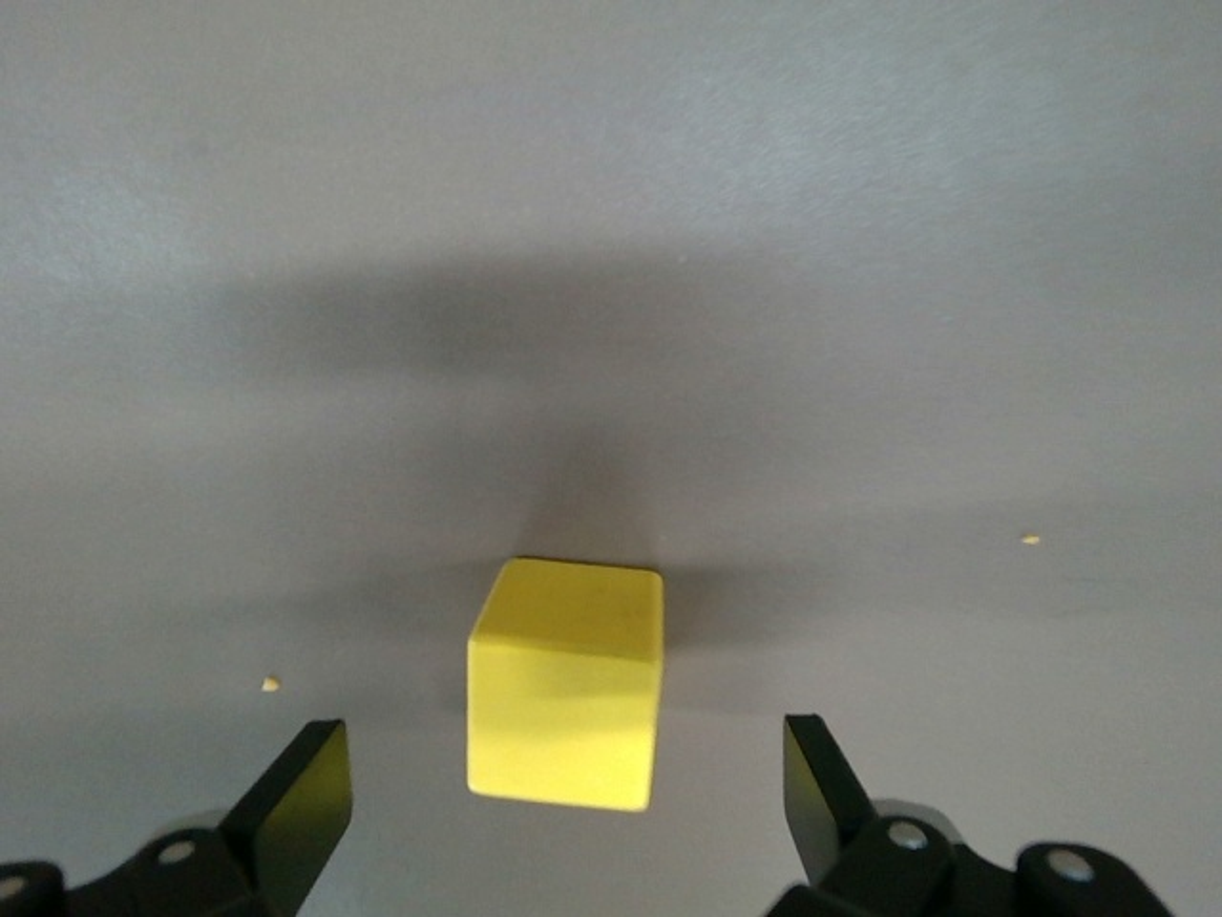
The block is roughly 5.2 cm across.
